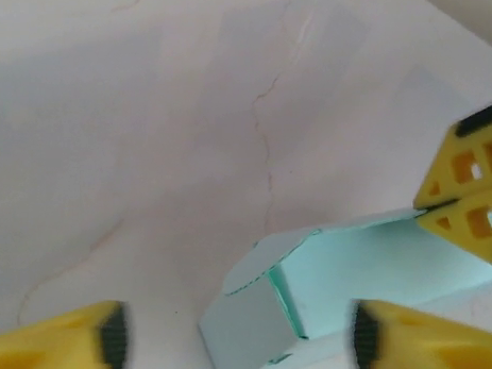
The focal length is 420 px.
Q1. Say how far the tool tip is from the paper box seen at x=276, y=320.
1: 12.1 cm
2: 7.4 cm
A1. 2

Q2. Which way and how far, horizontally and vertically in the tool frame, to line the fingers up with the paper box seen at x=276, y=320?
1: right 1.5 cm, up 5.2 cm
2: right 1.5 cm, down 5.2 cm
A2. 2

